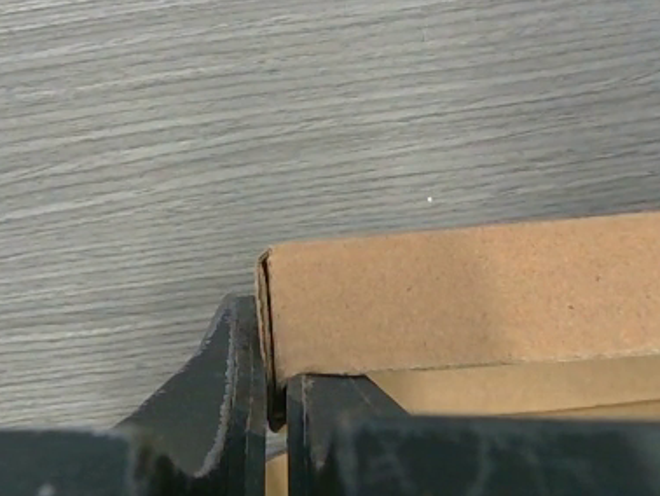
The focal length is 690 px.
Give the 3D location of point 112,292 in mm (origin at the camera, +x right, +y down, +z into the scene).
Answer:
(-61, 12, 189)

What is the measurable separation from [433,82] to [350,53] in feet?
0.088

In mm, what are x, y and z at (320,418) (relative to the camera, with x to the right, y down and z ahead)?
(-1, 21, 84)

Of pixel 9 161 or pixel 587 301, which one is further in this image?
pixel 9 161

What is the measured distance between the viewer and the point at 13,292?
188 mm

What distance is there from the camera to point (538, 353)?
106 millimetres

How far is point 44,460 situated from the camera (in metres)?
0.033

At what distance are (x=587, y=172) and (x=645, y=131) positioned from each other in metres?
0.022

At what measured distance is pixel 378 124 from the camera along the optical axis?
0.662 feet

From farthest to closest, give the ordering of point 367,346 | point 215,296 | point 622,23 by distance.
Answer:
point 622,23 > point 215,296 > point 367,346

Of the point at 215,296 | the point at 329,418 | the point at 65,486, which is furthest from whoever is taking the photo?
the point at 215,296

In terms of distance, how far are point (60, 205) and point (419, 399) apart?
115 mm

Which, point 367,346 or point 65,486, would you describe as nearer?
point 65,486

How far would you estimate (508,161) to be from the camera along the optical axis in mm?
200

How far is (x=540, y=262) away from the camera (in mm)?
113

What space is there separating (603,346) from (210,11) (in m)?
0.157

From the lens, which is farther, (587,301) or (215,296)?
(215,296)

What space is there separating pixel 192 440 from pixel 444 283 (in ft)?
0.168

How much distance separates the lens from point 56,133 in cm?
20.0

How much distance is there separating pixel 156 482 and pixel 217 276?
154 mm

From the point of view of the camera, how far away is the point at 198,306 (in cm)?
18.9

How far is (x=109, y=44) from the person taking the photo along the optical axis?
20.6cm

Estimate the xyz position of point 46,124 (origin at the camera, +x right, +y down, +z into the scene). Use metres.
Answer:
(-0.085, -0.037, 0.200)
